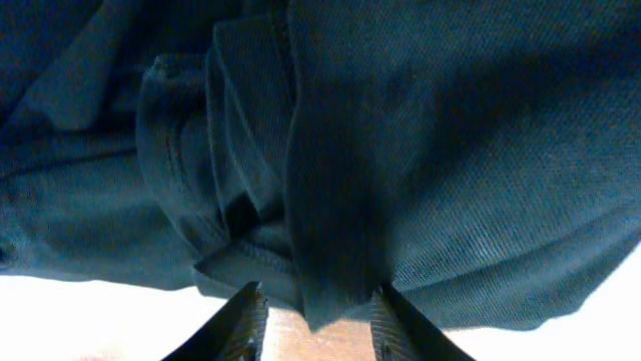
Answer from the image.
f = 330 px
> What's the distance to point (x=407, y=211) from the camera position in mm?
78 mm
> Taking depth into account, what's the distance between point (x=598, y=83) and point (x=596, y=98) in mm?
3 mm
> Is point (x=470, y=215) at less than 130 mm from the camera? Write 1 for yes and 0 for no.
1
